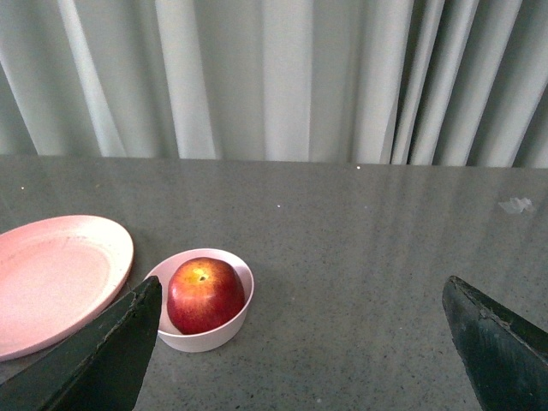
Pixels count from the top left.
The distance from the camera to the surface at (258, 337) is 365 mm.
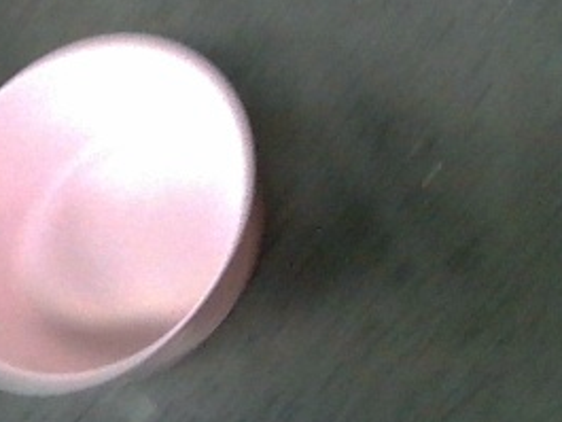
The distance from the camera to the surface at (268, 3) is 351 mm.
